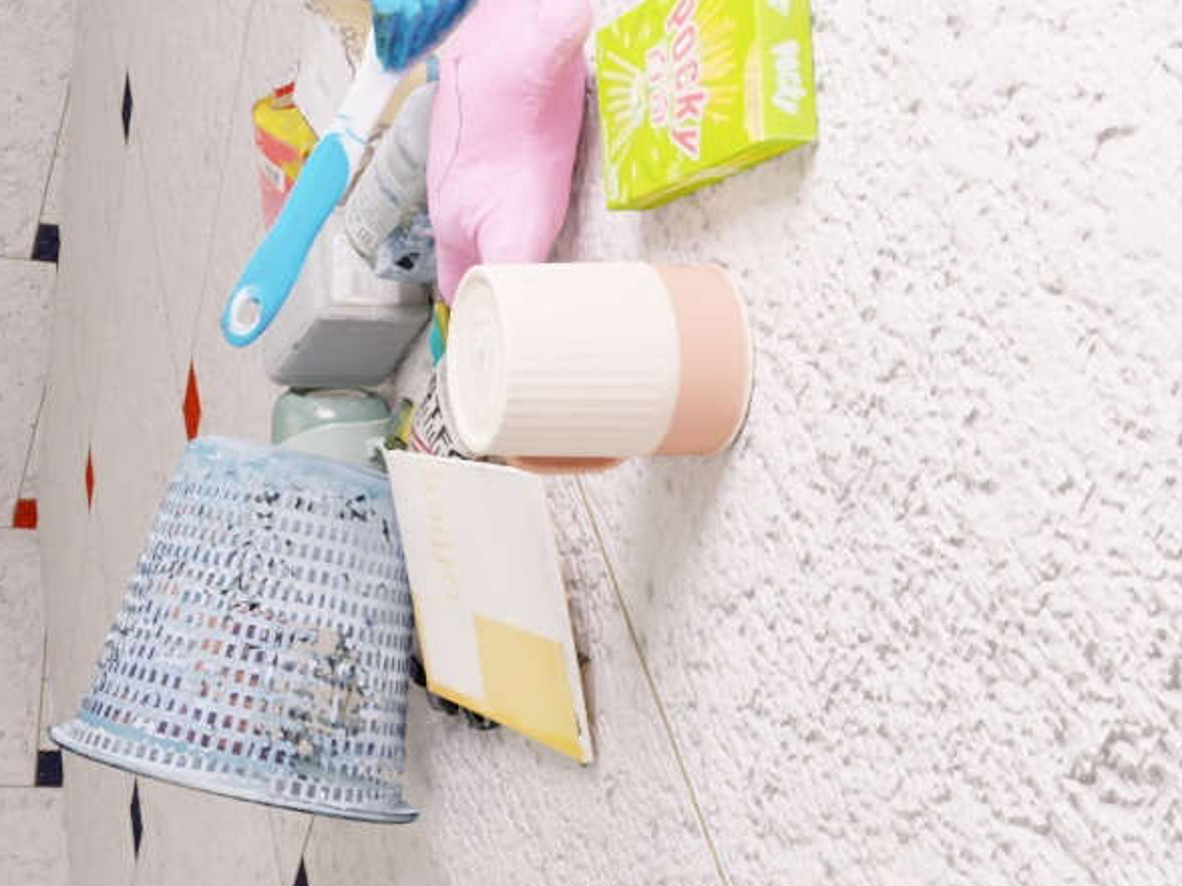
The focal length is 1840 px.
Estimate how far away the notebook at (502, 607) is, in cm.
98.2
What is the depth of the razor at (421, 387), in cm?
112.3
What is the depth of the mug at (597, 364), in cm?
77.9
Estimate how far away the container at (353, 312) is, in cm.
120.7
